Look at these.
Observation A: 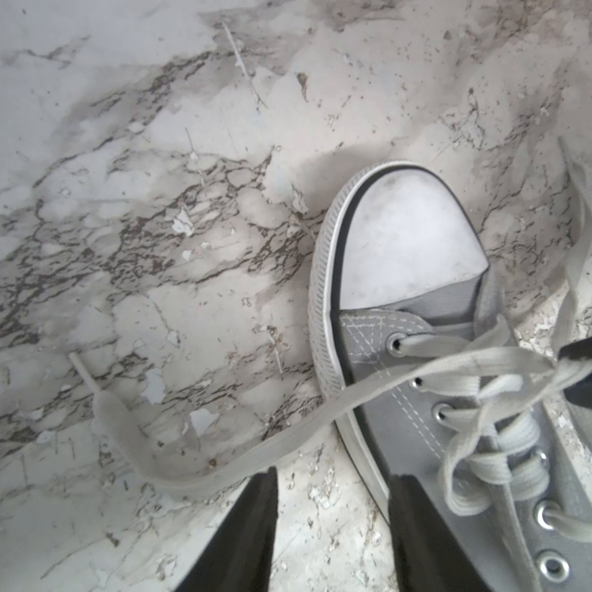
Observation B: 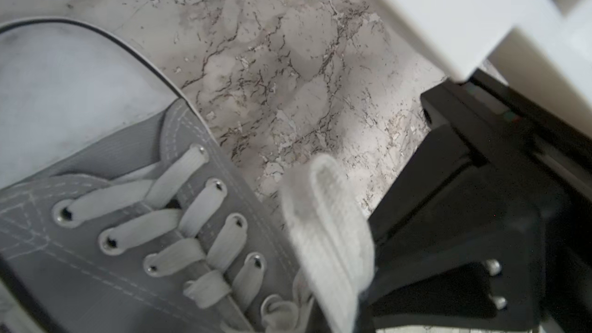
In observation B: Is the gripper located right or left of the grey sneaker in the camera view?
right
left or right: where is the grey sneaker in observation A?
right
